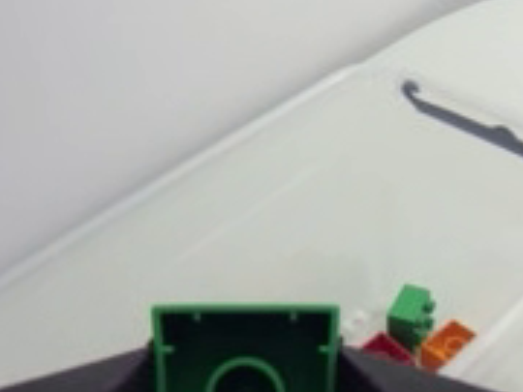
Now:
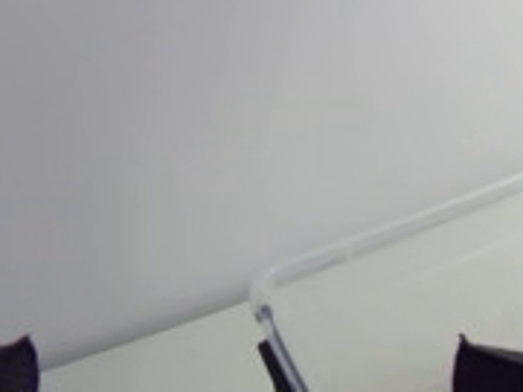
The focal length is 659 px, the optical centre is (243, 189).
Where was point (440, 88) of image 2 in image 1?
[175, 0]
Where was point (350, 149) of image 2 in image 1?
[76, 92]
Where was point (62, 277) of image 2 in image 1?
out of view
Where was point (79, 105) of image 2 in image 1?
out of view
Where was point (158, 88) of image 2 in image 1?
out of view
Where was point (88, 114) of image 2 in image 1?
out of view
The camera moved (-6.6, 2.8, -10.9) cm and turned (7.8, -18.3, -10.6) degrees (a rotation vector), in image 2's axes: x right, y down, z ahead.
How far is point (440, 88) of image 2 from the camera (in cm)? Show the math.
In image 1: (175, 0)
Lens distortion: too large to triangulate
Depth by eye ~ 70.8 cm
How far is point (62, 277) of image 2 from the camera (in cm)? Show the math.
In image 1: out of view, so can't triangulate
Depth by eye ~ 67.0 cm
